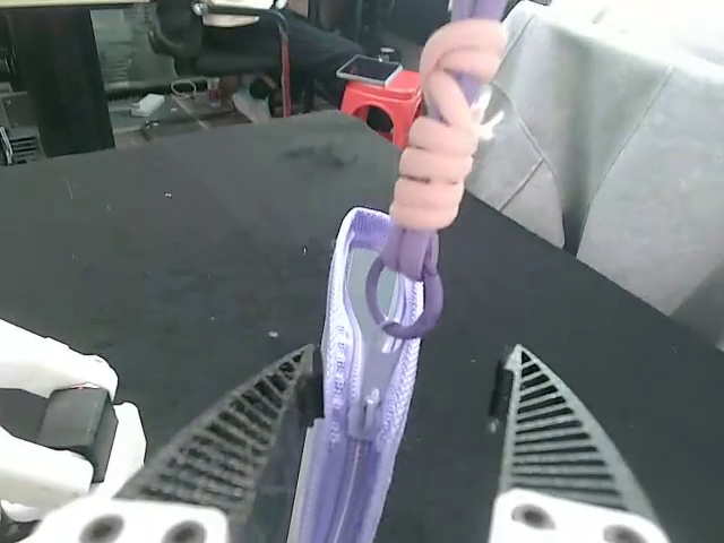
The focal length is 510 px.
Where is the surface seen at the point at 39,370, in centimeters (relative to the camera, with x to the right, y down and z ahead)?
(-13.8, 4.6, 22.5)

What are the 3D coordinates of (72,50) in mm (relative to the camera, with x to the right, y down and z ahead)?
(-613, -470, 1120)

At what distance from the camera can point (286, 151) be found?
64.8 cm

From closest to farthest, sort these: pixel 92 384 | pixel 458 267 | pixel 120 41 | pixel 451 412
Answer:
1. pixel 92 384
2. pixel 451 412
3. pixel 458 267
4. pixel 120 41

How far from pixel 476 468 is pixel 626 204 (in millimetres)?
351

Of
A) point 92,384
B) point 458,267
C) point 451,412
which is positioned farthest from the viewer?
point 458,267

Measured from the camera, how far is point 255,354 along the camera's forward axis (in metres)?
0.402

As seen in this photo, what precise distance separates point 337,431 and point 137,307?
1.133 ft

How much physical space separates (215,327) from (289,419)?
32.4cm

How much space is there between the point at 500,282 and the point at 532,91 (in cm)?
23.2

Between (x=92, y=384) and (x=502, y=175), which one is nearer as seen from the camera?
(x=92, y=384)

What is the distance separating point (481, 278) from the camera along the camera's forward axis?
0.496 m

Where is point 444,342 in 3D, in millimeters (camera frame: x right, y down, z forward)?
(75, 64, 429)

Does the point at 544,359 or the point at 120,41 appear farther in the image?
the point at 120,41

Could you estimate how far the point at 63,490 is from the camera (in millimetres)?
203

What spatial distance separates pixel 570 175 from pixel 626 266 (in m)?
0.118

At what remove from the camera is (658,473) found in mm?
356

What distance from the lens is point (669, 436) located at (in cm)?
38.0

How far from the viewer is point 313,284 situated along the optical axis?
0.467 meters

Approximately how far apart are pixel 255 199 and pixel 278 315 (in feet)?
0.577

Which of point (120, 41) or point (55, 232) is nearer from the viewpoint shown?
point (55, 232)

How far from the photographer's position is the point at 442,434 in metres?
0.364

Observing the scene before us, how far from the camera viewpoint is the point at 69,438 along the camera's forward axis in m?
0.215
